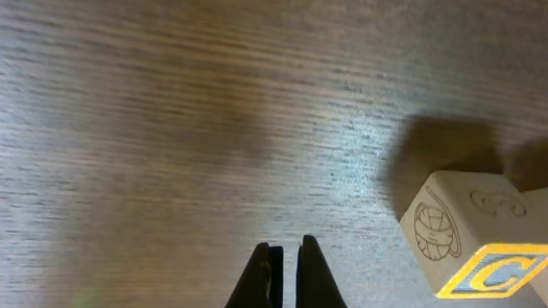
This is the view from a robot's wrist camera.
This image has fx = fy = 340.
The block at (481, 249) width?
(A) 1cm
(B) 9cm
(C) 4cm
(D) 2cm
C
